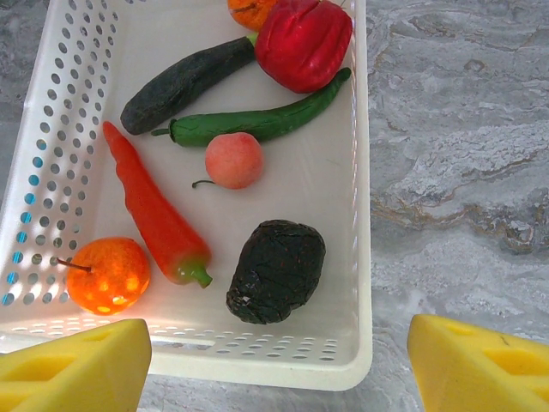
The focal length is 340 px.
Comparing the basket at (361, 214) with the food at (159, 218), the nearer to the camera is the basket.
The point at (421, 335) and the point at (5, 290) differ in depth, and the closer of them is the point at (421, 335).
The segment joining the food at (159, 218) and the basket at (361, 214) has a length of 163 mm.
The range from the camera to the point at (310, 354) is 190 mm.
